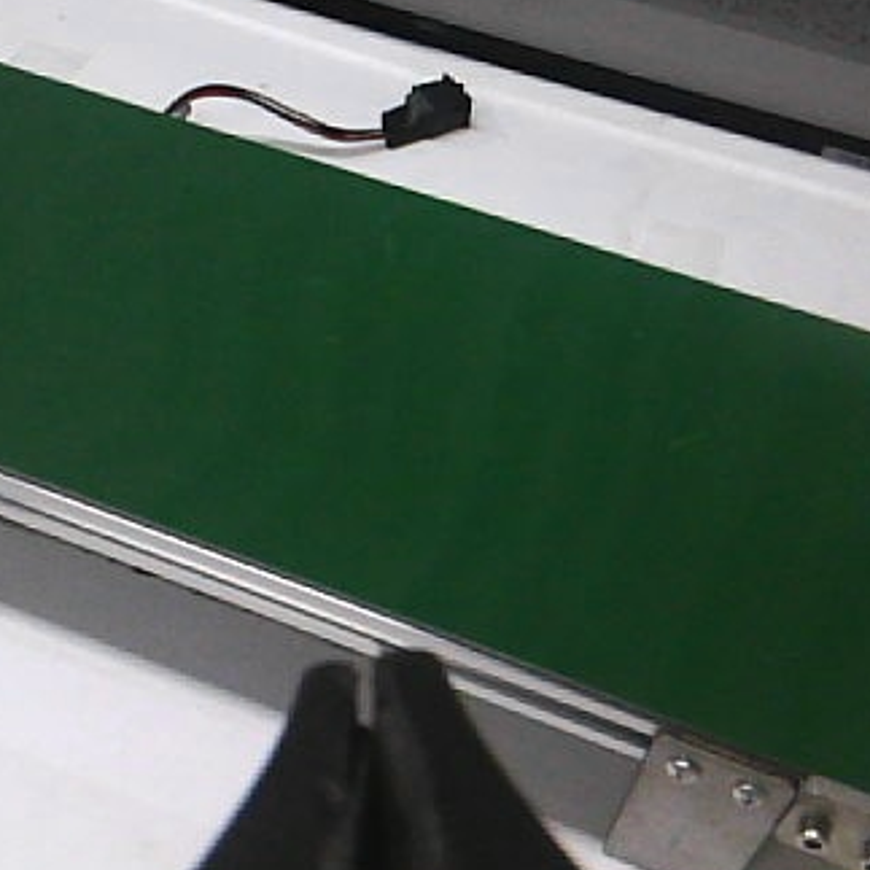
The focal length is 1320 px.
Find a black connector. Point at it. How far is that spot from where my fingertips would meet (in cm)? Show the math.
Where the fingertips would meet: at (394, 764), depth ≈ 11.7 cm
Black connector: at (437, 109), depth ≈ 55.0 cm
Ahead = object depth − fingertip depth = 55.0 − 11.7 = 43.3 cm
Right of the fingertips ≈ 2.9 cm
Down from the fingertips ≈ -15.3 cm
Total distance = √(ahead² + right² + down²) = √(43.3² + 2.9² + (-15.3)²) = 46.0 cm
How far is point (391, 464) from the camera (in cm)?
35.3
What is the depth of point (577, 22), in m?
0.566
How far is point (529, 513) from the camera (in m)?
0.346
